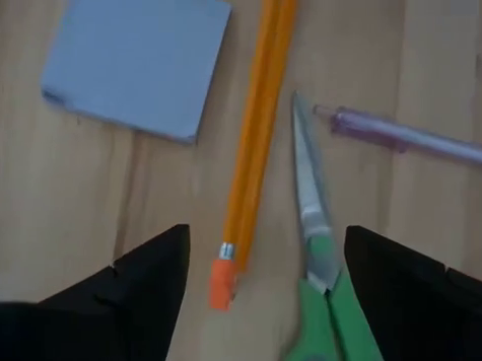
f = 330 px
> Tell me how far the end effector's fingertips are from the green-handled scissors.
86 mm
